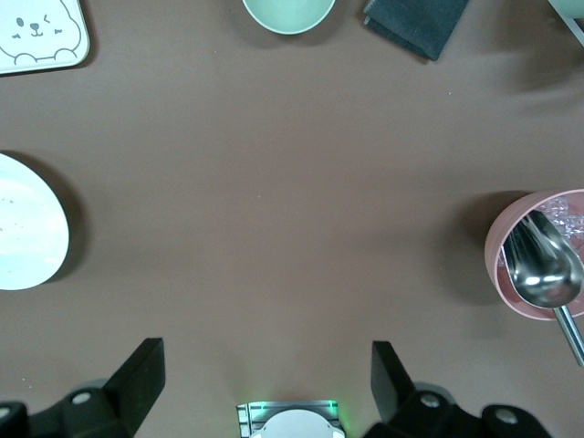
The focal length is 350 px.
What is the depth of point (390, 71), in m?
0.49
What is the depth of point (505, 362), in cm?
64.3
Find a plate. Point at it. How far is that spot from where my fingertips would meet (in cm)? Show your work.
Where the fingertips would meet: pixel (271, 349), depth: about 16.4 cm
Plate: pixel (33, 221), depth: about 55.0 cm
Forward = object depth - fingertip depth = 55.0 - 16.4 = 38.6 cm
Right of the fingertips: about -40.0 cm
Down from the fingertips: about -5.8 cm
Total distance = sqrt(forward^2 + right^2 + down^2) = sqrt(38.6^2 + (-40.0)^2 + (-5.8)^2) = 55.9 cm
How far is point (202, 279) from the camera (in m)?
0.59
